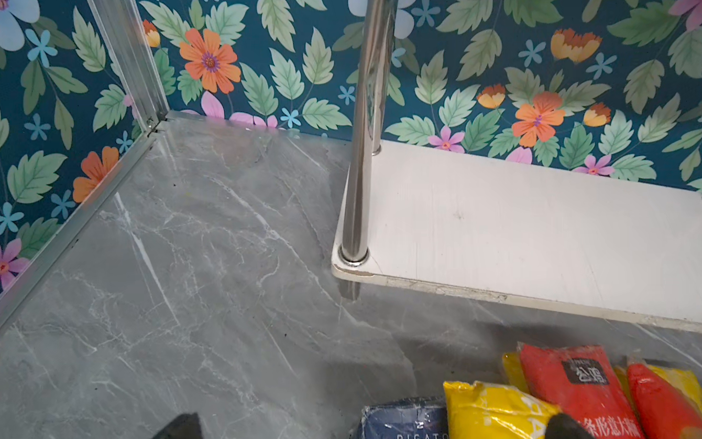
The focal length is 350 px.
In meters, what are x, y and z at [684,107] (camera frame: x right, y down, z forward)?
(0.473, -0.148, 0.470)

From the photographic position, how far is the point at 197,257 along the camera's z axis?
16.14 inches

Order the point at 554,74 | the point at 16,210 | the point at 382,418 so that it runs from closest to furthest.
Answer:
the point at 382,418, the point at 16,210, the point at 554,74

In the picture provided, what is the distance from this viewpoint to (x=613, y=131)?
51.0cm

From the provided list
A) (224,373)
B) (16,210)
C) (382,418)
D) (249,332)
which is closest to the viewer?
(382,418)

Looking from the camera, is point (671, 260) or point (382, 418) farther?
point (671, 260)

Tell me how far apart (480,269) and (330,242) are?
0.181 meters

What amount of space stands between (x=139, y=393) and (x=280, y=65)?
42.2 centimetres

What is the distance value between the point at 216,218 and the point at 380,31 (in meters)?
0.330

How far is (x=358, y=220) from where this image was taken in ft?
0.960

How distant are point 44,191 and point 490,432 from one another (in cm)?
54.9

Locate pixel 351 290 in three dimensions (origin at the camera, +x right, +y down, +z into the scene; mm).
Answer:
(1, 73, 378)

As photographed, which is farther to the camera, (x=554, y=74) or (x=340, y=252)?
(x=554, y=74)

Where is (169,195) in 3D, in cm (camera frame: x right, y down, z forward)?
(-22.8, -2.8, 46.7)

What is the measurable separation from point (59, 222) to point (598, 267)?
654mm

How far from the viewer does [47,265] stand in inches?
16.00

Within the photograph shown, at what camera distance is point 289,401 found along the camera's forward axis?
0.315m

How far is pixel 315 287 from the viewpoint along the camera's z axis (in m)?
0.392

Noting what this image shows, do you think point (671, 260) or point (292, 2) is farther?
point (292, 2)

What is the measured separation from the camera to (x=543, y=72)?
1.560 ft

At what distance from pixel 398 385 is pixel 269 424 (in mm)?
119

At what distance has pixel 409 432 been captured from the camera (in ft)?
0.801

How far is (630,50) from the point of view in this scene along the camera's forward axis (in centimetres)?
43.8
